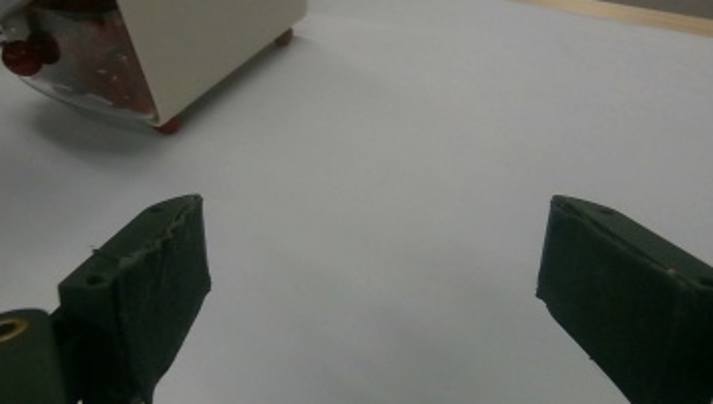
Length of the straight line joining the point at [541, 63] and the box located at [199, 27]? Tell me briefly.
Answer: ~9.0 inches
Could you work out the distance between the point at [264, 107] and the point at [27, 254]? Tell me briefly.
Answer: Best guess: 5.8 inches.
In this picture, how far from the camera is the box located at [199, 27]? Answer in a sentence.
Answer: It's 9.1 inches away.
